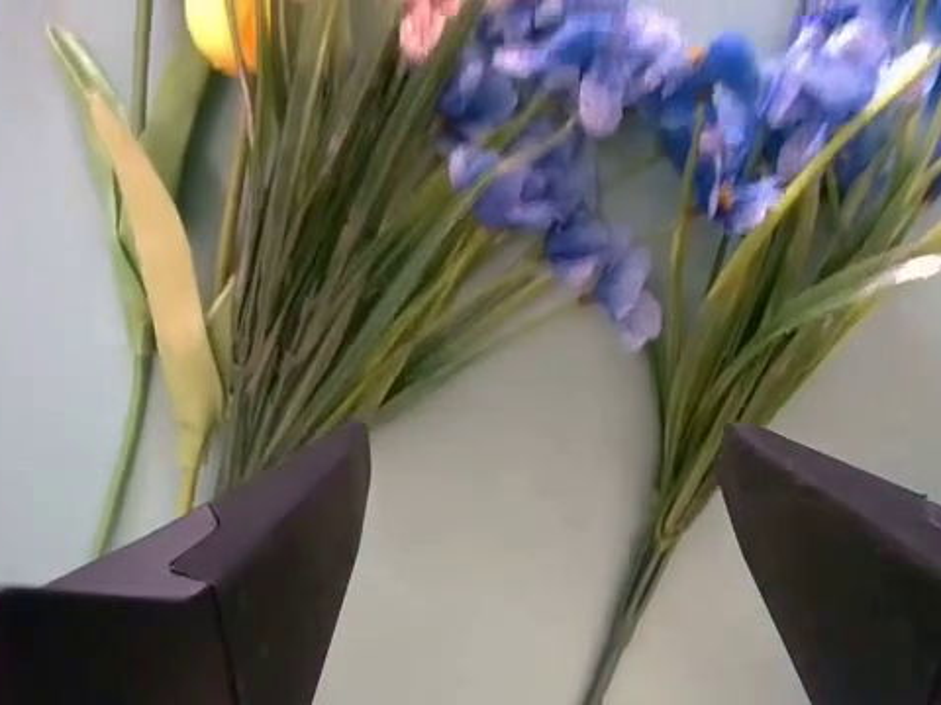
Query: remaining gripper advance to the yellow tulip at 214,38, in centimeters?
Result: 9.6 centimeters
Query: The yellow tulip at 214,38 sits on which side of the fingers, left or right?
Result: left
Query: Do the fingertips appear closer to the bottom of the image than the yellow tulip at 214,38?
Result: yes
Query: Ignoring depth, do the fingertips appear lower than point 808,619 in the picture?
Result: no
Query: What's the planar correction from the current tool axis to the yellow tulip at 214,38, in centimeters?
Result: left 8.9 centimeters, up 7.4 centimeters
